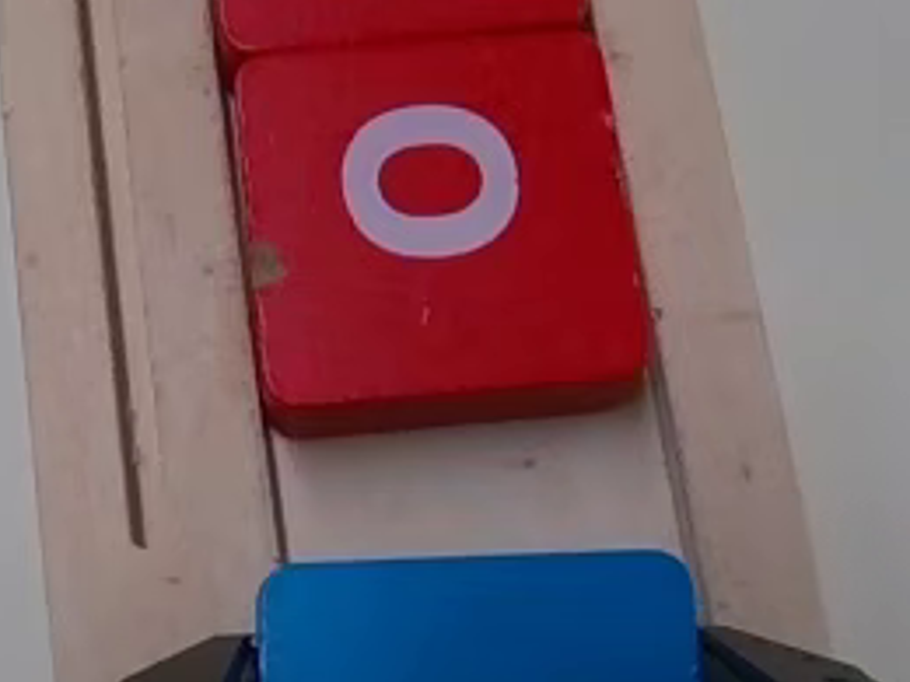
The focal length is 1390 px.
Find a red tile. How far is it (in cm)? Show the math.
Position in the image: (442, 260)
Opposite edges: (246, 251), (626, 216)
Apparent size = sqrt((626 - 246)**2 + (251 - 216)**2) = 382 px
Real size ~ 3.0 cm
Distance from the camera = focal length * real size / apparent size = 1390 * 3.0 / 382 = 10.9 cm
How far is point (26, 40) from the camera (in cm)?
12.5
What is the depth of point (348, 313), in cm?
10.8
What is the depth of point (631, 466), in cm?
11.7
